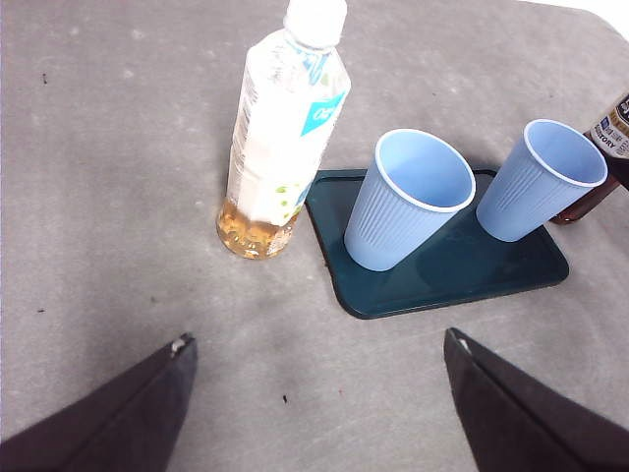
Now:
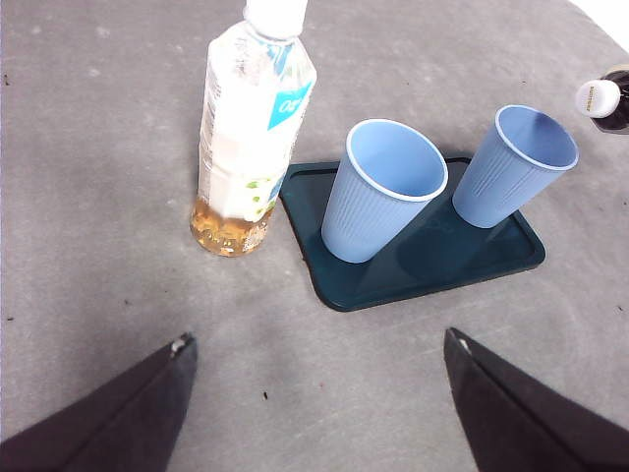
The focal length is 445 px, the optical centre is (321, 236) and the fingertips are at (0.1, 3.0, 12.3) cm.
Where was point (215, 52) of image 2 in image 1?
[253, 59]
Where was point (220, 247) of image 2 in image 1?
[245, 249]
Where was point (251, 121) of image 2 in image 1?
[285, 127]
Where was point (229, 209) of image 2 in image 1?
[257, 213]
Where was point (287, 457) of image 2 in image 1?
[304, 462]
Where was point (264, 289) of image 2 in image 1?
[287, 293]
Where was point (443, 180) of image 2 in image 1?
[471, 192]
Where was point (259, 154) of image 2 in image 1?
[291, 160]
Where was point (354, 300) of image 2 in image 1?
[375, 308]
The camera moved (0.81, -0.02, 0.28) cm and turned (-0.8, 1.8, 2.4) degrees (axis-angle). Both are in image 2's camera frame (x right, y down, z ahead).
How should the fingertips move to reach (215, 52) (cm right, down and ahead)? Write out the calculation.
In image 1: (253, 59)
Lens distortion: small, but there's too little parallax to triangulate reliably
Depth by eye ≈ 24.9 cm
Right of the camera = (x - centre x) * depth / focal length = (215 - 321) * 24.9 / 445 = -5.9 cm
Down from the camera = (y - centre y) * depth / focal length = (52 - 236) * 24.9 / 445 = -10.3 cm
From the fingertips = (right, down, depth) - fingertips = (-5.9, -10.3, 24.9) - (0.1, 3.0, 12.3) = (-6.0, -13.3, 12.6) cm
Would closing now pinch that exact spot? no
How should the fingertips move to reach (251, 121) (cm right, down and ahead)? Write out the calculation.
In image 1: (285, 127)
Lens distortion: small
With the camera's turn undone = (285, 127) rotated by (0.8, -1.8, -2.4) degrees = (266, 122)
Shift in x = 266 - 251 = 15 px
Pixels from centre = 266 - 321 = -55 px
Depth = (focal length * move right - pixels from centre * move ahead) / shift = (445 * 0.81 - (-55) * 0.28) / 15 = (360.45 - (-15.4)) / 15 = 375.85 / 15 = 25.1 cm
Right of the camera = (x - centre x) * depth / focal length = (251 - 321) * 25.1 / 445 = -3.9 cm
Down from the camera = (y - centre y) * depth / focal length = (121 - 236) * 25.1 / 445 = -6.5 cm
From the fingertips = (right, down, depth) - fingertips = (-3.9, -6.5, 25.1) - (0.1, 3.0, 12.3) = (-4.0, -9.5, 12.8) cm
Would closing now pinch that exact spot? no
